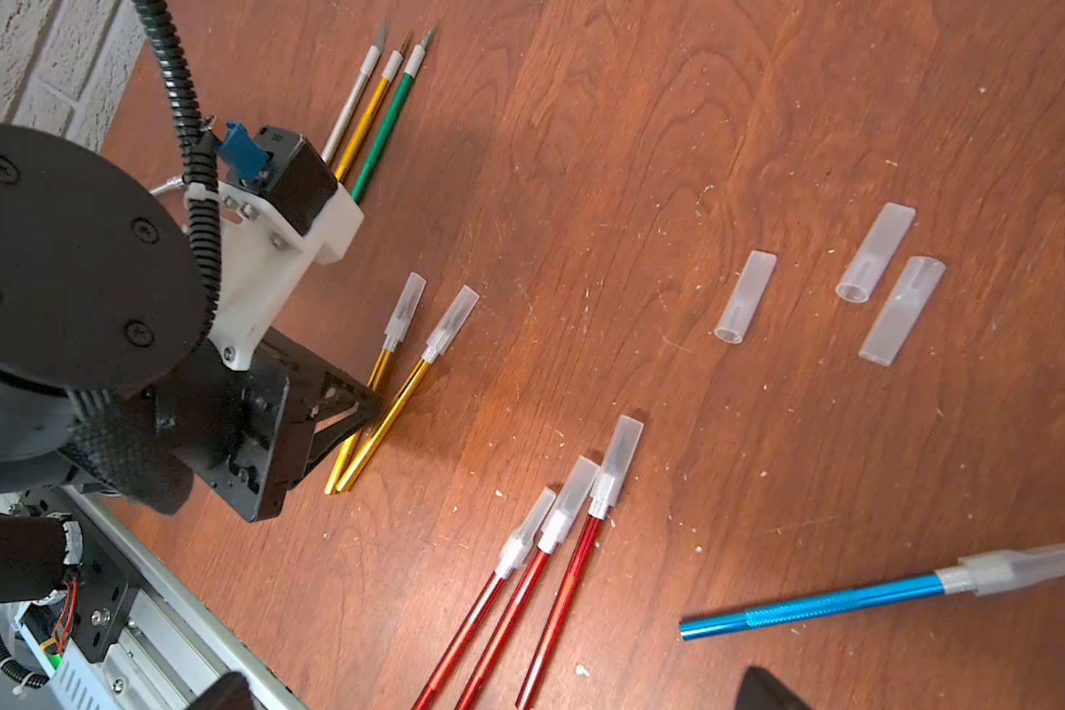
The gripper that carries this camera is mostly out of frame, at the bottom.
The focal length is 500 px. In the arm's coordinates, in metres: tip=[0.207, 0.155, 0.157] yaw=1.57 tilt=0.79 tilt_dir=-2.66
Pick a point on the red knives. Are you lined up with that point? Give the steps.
Red knives: pixel (512, 619)
Spot straight below the gripper: (637, 606)
Offset right in the image ≈ -0.061 m
Offset up in the image ≈ -0.009 m
Image right, in the arm's axes = (cos(yaw), sin(yaw)) = (cos(1.57), sin(1.57)) = (0.001, 1.000)
Image up, in the arm's axes = (-sin(yaw), cos(yaw)) = (-1.000, 0.001)
Move = offset right × image right + offset up × image up = -0.061 × (0.001, 1.000) + (-0.009) × (-1.000, 0.001) = (0.009, -0.061) m
New position = tip + move = (0.207, 0.155) + (0.009, -0.061) = (0.216, 0.094) m
Length of the move = √(0.009² + (-0.061)²) = 0.062 m
Lined up (within 0.02 m)? 0.062 ≥ 0.02, so no
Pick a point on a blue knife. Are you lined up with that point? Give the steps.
Blue knife: pixel (811, 608)
Spot straight below the gripper: (637, 606)
Offset right in the image ≈ 0.068 m
Offset up in the image ≈ 0.005 m
Image right, in the arm's axes = (cos(yaw), sin(yaw)) = (cos(1.57), sin(1.57)) = (0.001, 1.000)
Image up, in the arm's axes = (-sin(yaw), cos(yaw)) = (-1.000, 0.001)
Move = offset right × image right + offset up × image up = 0.068 × (0.001, 1.000) + 0.005 × (-1.000, 0.001) = (-0.005, 0.068) m
New position = tip + move = (0.207, 0.155) + (-0.005, 0.068) = (0.202, 0.223) m
Length of the move = √((-0.005)² + 0.068²) = 0.068 m
Lined up (within 0.02 m)? 0.068 ≥ 0.02, so no
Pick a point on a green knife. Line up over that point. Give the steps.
Green knife: pixel (389, 125)
Spot straight below the gripper: (637, 606)
Offset right in the image ≈ -0.154 m
Offset up in the image ≈ 0.289 m
Image right, in the arm's axes = (cos(yaw), sin(yaw)) = (cos(1.57), sin(1.57)) = (0.001, 1.000)
Image up, in the arm's axes = (-sin(yaw), cos(yaw)) = (-1.000, 0.001)
Move = offset right × image right + offset up × image up = -0.154 × (0.001, 1.000) + 0.289 × (-1.000, 0.001) = (-0.289, -0.154) m
New position = tip + move = (0.207, 0.155) + (-0.289, -0.154) = (-0.082, 0.001) m
Length of the move = √((-0.289)² + (-0.154)²) = 0.327 m
Lined up already (within 0.02 m)? 0.327 ≥ 0.02, so no
